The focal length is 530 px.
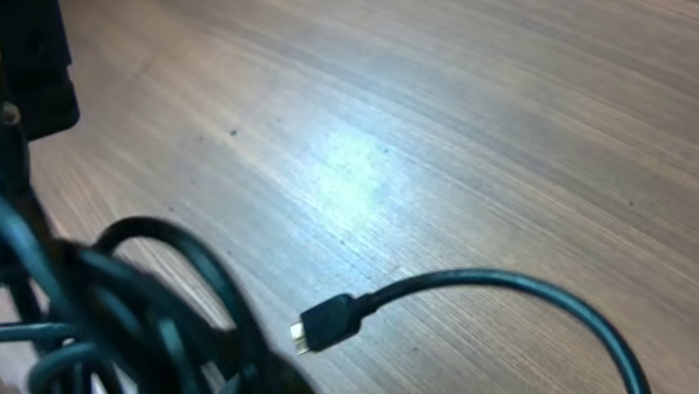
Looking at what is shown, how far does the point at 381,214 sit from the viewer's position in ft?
1.662

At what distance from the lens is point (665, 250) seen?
1.311ft

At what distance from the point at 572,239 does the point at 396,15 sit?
0.335 metres

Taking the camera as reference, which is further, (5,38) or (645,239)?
(645,239)

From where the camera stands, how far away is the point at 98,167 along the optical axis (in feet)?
2.227

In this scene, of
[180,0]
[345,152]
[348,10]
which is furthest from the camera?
[180,0]

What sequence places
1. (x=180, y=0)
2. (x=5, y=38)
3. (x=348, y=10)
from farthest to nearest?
(x=180, y=0) > (x=348, y=10) > (x=5, y=38)

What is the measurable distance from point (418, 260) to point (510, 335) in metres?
0.104

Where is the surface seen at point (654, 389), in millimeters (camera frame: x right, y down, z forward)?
(222, 140, 360)

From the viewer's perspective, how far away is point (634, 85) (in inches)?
18.65

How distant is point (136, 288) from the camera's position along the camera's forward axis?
117mm

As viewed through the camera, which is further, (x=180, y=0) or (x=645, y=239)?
(x=180, y=0)

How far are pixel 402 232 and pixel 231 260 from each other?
0.180m

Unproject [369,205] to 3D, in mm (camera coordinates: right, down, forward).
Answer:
(21, 8, 516)

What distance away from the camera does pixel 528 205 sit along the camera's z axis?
458 millimetres

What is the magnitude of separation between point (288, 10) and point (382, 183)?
29.6cm

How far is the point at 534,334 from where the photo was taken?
0.407m

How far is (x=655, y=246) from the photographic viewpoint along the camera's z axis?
404mm

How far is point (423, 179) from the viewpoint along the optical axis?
1.665 ft

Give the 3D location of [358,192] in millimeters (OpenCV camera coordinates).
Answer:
(10, -4, 527)

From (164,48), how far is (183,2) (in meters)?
0.080

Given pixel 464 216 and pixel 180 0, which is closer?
pixel 464 216

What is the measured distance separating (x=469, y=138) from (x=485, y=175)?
0.045m
